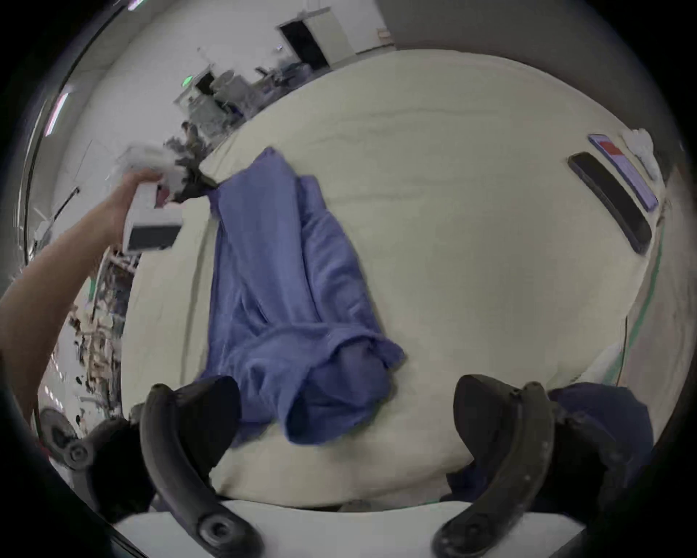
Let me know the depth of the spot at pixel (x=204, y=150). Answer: 371.3 cm
